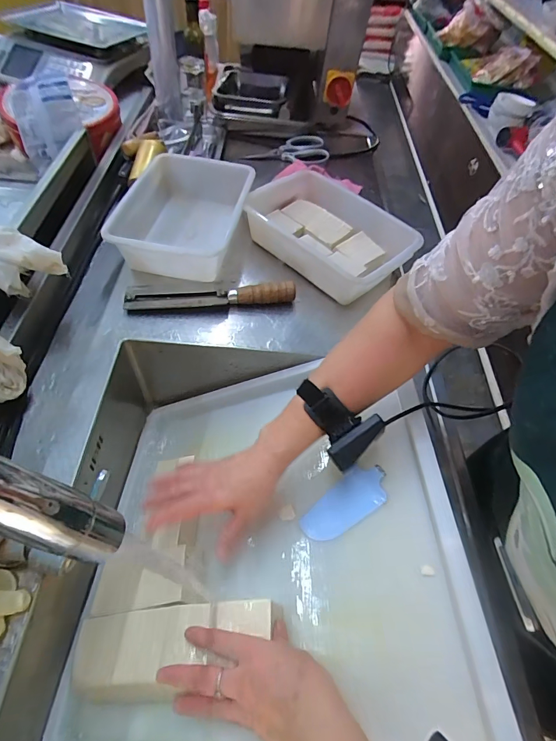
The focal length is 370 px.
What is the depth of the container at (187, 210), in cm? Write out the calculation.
Edges: (195, 156), (152, 274)
True size ≈ 22.2 cm
Apparent size = √((195 − 152)² + (274 − 156)²) = 126 px
Distance from the camera = focal length × true size / apparent size = 370 × 22.2 / 126 = 65.2 cm
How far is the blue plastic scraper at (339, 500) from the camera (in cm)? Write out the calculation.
Edges: (304, 534), (384, 473)
True size ≈ 11.7 cm
Apparent size = √((384 − 304)² + (534 − 473)²) = 101 px
Distance from the camera = focal length × true size / apparent size = 370 × 11.7 / 101 = 42.9 cm
